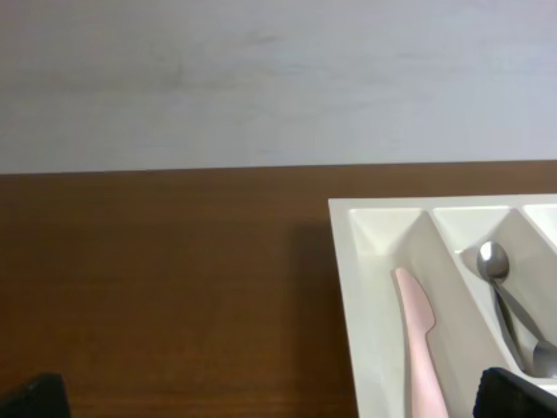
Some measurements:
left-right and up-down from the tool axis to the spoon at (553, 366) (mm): 193 to the right; 137 down
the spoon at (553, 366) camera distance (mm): 297
